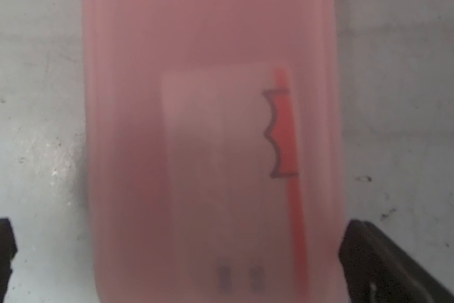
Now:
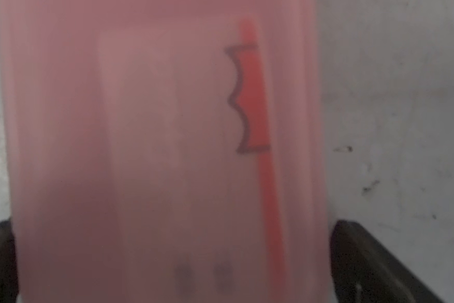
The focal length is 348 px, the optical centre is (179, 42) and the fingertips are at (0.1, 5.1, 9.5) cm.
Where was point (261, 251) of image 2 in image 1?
[288, 261]
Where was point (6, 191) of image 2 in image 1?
[81, 196]
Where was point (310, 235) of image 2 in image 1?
[331, 251]
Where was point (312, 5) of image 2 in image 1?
[337, 55]
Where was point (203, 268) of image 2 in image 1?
[240, 270]
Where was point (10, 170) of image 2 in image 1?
[87, 178]
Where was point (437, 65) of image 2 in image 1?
[449, 110]
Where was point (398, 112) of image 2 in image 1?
[414, 149]
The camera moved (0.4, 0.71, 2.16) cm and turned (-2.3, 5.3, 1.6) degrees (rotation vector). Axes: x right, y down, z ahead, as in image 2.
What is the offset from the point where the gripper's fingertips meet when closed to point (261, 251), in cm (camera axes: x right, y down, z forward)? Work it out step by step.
Match in image 1: (288, 261)
Lens distortion: small, but non-square pixels can throw off triangulation
Estimated depth ≈ 8.4 cm
Right of the camera ≈ 2.0 cm
Down from the camera ≈ 4.7 cm
Offset = (right, down, depth) - fingertips = (2.0, 4.7, 8.4) - (0.1, 5.1, 9.5) = (1.9, -0.4, -1.1) cm
Is that point where the fingertips would close? yes
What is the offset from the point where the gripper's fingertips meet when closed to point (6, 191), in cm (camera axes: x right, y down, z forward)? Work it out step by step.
Match in image 1: (81, 196)
Lens distortion: small
Without the rotation = (81, 196) rotated by (2.3, -5.3, -1.6) degrees = (52, 187)
Parallax in x = 52 - 6 = 46 px
Pixels from centre = 52 - 179 = -127 px
Depth = (focal length × move right - pixels from centre × move ahead) / parallax = (348 × 0.4 - (-127) × 2.16) / 46 = (139.2 - (-274.32)) / 46 = 413.52 / 46 = 9.0 cm
Right of the camera ≈ -4.5 cm
Down from the camera ≈ 3.6 cm
Offset = (right, down, depth) - fingertips = (-4.5, 3.6, 9.0) - (0.1, 5.1, 9.5) = (-4.6, -1.5, -0.5) cm
Is that point where the fingertips would close? maybe
